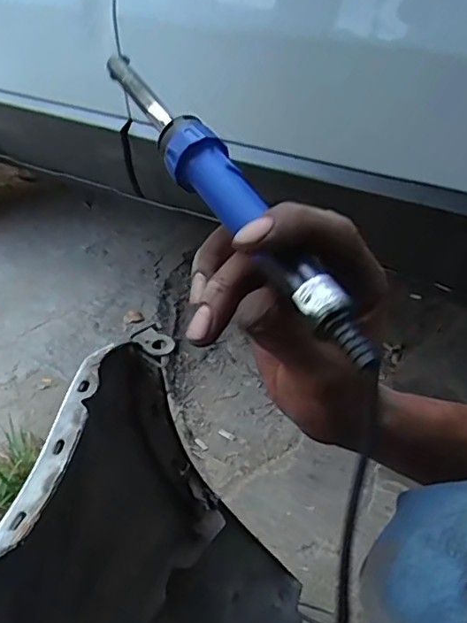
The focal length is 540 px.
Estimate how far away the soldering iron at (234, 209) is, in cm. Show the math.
Opposite edges: (107, 68), (373, 348)
Actual size across the line of sight ≈ 17.1 cm
Size in pixels = √((373 - 107)² + (348 - 68)²) = 386 px
Depth = focal length · actual size / size in pixels = 540 · 17.1 / 386 = 23.9 cm
